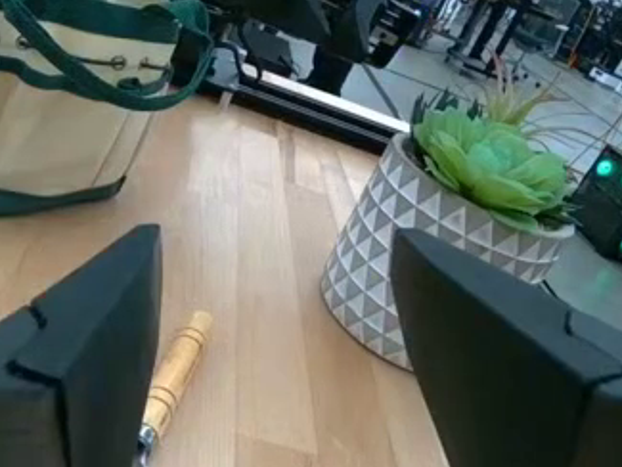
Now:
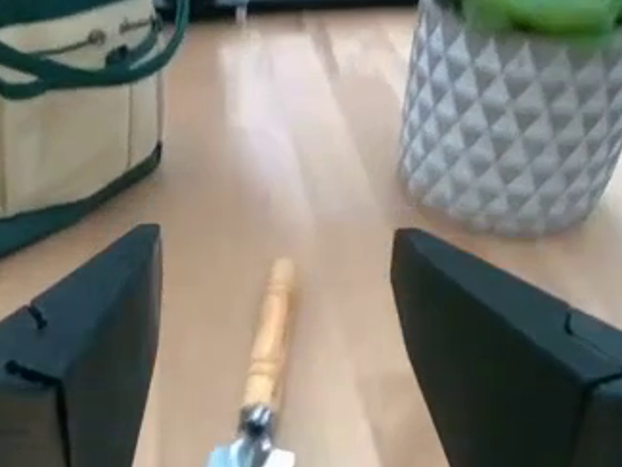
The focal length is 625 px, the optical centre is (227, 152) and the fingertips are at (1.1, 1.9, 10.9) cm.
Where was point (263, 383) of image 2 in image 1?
[158, 408]
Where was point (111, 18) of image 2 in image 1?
[136, 52]
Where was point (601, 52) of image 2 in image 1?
[519, 234]
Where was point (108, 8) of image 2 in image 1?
[135, 43]
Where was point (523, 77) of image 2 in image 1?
[454, 232]
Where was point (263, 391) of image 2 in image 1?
[156, 415]
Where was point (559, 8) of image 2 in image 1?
[498, 187]
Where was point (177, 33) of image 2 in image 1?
[190, 86]
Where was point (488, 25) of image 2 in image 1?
[441, 179]
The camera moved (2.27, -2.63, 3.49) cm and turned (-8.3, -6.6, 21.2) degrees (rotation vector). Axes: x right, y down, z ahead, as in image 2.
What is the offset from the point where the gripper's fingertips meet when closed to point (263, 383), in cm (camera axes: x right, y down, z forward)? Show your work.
Same point in image 1: (158, 408)
Lens distortion: small
Corrected for the turn = (158, 408) rotated by (8.3, 6.6, -21.2) degrees = (307, 304)
Parallax in y = 304 − 383 = -79 px
Pixels from centre = 304 − 152 = 152 px
Depth = (focal length × move down − pixels from centre × move ahead) ÷ parallax = (625 × (-2.63) − 152 × 3.49) ÷ (-79) = (-1643.75 − 530.48) ÷ (-79) = -2174.23 ÷ (-79) = 27.5 cm
Right of the camera = (x − centre x) × depth ÷ focal length = (263 − 227) × 27.5 ÷ 625 = 1.6 cm
Down from the camera = (y − centre y) × depth ÷ focal length = (383 − 152) × 27.5 ÷ 625 = 10.2 cm
Offset = (right, down, depth) − fingertips = (1.6, 10.2, 27.5) − (1.1, 1.9, 10.9) = (0.5, 8.3, 16.6) cm
Would closing now pinch that exact spot? no
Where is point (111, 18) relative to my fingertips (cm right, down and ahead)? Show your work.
Same point in image 1: (136, 52)
Lens distortion: small
Corrected for the turn = (136, 52) rotated by (8.3, 6.6, -21.2) degrees = (158, -12)
Parallax in x = 158 − 111 = 47 px
Pixels from centre = 158 − 227 = -69 px
Depth = (focal length × move right − pixels from centre × move ahead) ÷ parallax = (625 × 2.27 − (-69) × 3.49) ÷ 47 = (1418.75 − (-240.81)) ÷ 47 = 1659.56 ÷ 47 = 35.3 cm
Right of the camera = (x − centre x) × depth ÷ focal length = (111 − 227) × 35.3 ÷ 625 = -6.6 cm
Down from the camera = (y − centre y) × depth ÷ focal length = (18 − 152) × 35.3 ÷ 625 = -7.6 cm
Offset = (right, down, depth) − fingertips = (-6.6, -7.6, 35.3) − (1.1, 1.9, 10.9) = (-7.7, -9.5, 24.4) cm
Would closing now pinch that exact spot? no
